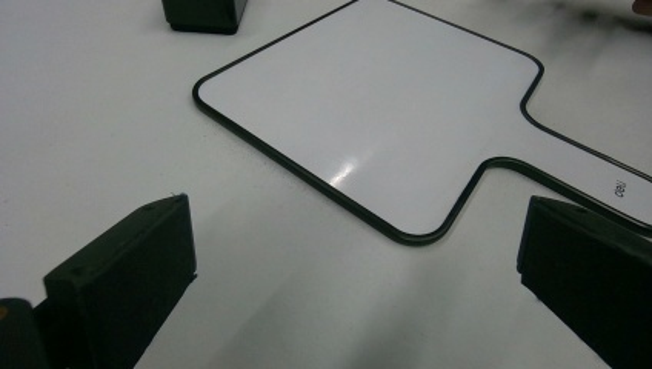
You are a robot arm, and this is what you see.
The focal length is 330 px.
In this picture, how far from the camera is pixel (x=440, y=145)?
About 0.186 metres from the camera.
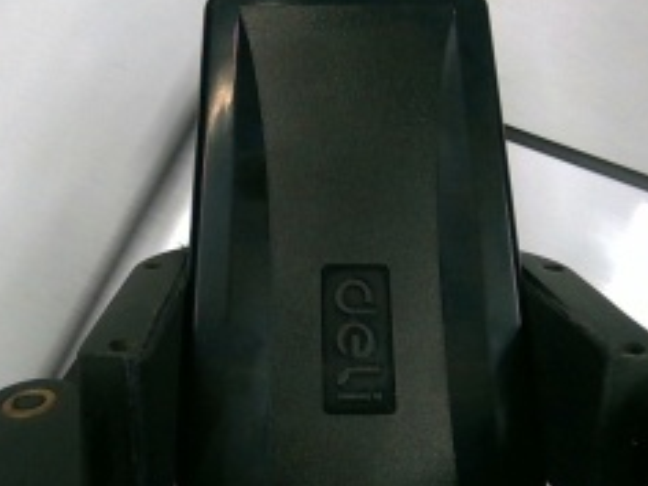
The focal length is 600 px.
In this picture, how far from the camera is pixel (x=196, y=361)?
About 0.075 metres from the camera.
